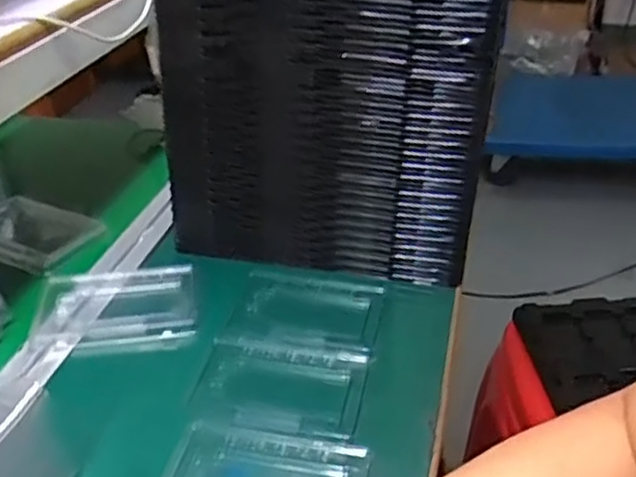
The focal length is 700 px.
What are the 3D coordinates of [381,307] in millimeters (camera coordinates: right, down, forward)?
(54, 59, 599)

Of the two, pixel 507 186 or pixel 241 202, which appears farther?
pixel 507 186

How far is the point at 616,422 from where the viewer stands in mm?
368

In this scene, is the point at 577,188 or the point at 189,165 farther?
the point at 577,188

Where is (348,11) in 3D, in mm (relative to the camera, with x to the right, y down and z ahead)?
(24, -173, 534)

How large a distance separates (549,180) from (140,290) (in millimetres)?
1778

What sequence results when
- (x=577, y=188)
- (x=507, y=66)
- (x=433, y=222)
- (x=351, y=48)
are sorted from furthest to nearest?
(x=507, y=66) > (x=577, y=188) > (x=433, y=222) > (x=351, y=48)

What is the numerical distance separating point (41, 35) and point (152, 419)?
0.309 metres

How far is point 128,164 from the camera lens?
37.31 inches

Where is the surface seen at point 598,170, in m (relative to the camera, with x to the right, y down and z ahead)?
(0.888, -0.215, 2.184)

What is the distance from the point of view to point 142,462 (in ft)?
1.558

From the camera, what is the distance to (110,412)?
50.8 cm

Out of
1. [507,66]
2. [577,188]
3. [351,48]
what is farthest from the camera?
[507,66]

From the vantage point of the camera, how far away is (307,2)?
0.538m

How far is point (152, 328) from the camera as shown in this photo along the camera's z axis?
0.587m

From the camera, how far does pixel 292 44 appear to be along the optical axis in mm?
559

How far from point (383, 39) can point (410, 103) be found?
0.178ft

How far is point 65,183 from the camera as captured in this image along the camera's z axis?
96.2 centimetres

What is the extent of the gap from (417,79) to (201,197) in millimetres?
233

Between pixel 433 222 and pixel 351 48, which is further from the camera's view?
pixel 433 222

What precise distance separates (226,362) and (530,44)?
221.5 centimetres

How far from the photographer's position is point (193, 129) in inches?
24.52

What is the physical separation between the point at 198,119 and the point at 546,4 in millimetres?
2368
